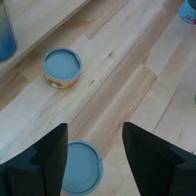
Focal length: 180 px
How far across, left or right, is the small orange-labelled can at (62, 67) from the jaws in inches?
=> Probably 1.5 inches to the left.
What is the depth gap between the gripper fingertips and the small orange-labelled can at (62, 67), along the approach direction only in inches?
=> Around 8.0 inches to go.
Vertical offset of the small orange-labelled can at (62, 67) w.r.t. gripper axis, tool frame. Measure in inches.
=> Shift 0.2 inches up to line up.
